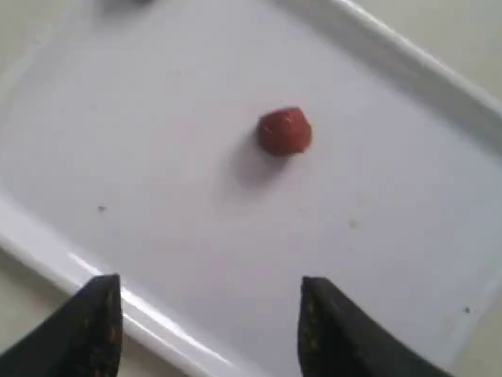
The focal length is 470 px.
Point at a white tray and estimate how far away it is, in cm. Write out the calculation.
Pixel: (127, 113)
Edges: (49, 36), (472, 329)
Apparent size = √((472 - 49)² + (329 - 36)²) = 515 px
True size ≈ 25.7 cm
Distance = focal length × true size / apparent size = 470 × 25.7 / 515 = 23.5 cm
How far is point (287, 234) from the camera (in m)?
0.234
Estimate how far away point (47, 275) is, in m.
0.230
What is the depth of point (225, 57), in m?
0.239
